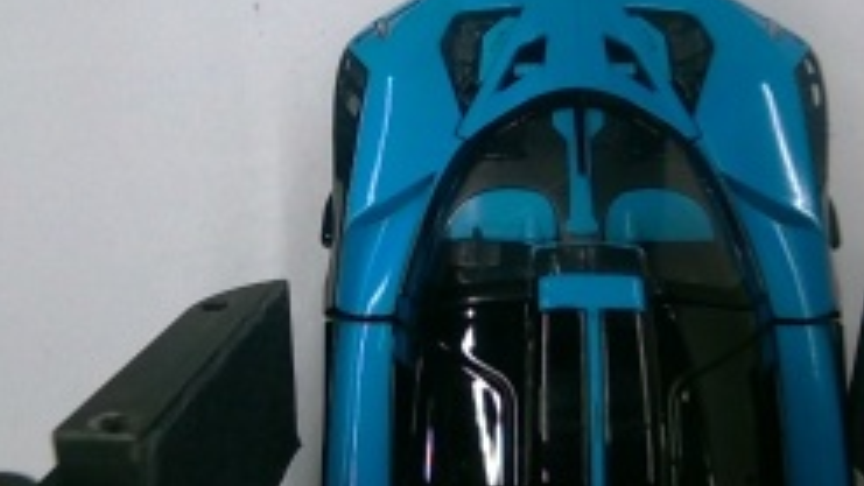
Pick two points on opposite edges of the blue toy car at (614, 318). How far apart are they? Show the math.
Real size: about 5.5 cm
Edges: (330, 318), (837, 318)
Apparent size = 837 - 330 = 507 px
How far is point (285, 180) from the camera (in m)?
0.13
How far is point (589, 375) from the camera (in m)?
0.07
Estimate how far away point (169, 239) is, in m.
0.12
